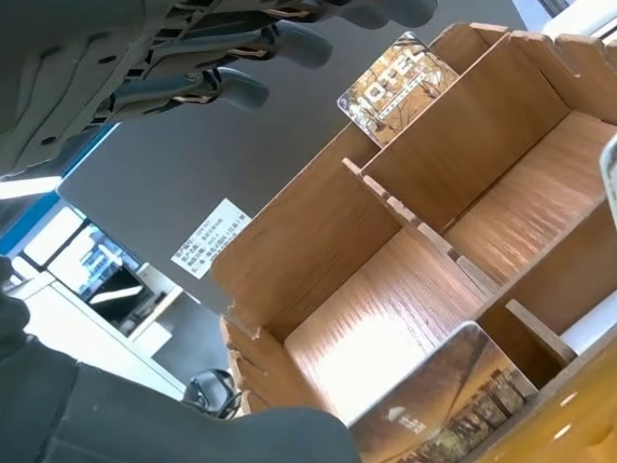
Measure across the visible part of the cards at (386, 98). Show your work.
Physical span ≈ 5.2 cm
Edges: (359, 126), (432, 53)
Apparent span = √((432 − 359)² + (126 − 53)²) = 103 px
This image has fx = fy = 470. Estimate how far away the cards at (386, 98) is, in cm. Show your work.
Depth = focal length × physical span ÷ apparent span = 470 × 5.2 ÷ 103 = 23.7 cm
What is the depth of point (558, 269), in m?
0.137
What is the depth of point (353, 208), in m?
0.248
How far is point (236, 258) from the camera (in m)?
0.248
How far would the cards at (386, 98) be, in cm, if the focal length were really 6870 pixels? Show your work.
Depth = focal length × physical span ÷ apparent span = 6870 × 5.2 ÷ 103 = 346.8 cm
